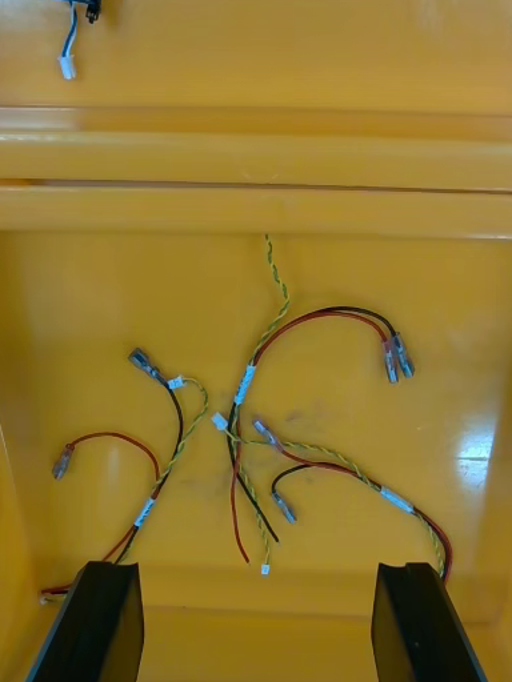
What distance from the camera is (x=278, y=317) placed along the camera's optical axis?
25.1 centimetres

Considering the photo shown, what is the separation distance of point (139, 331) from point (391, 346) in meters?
0.122

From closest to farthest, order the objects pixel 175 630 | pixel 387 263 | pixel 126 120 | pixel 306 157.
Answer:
1. pixel 306 157
2. pixel 126 120
3. pixel 387 263
4. pixel 175 630

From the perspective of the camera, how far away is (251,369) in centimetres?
26.1

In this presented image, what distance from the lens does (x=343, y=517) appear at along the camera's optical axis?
307 mm

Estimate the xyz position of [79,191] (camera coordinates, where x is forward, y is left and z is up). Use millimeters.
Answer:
(166, 56, 48)

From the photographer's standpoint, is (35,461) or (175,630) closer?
(35,461)

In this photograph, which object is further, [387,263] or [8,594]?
[8,594]

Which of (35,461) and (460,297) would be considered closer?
(460,297)

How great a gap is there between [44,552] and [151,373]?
0.156 metres

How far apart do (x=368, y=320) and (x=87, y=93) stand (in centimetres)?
15.7

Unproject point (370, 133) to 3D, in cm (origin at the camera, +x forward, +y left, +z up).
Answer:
(17.6, -3.9, 7.1)

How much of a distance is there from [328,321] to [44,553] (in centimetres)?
23.4

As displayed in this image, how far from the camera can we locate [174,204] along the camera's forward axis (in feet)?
0.548

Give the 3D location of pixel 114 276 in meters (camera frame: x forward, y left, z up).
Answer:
(0.247, 0.067, 0.030)

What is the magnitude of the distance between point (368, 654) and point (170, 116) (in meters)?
0.326

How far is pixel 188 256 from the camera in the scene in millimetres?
241

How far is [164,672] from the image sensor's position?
1.049 feet

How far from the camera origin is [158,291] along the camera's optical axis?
0.249 metres

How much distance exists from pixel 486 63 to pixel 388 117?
1.65 inches

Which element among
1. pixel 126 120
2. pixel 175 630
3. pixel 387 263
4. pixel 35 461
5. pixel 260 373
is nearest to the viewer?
pixel 126 120

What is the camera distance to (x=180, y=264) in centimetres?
24.2

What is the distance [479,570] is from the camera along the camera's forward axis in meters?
0.321
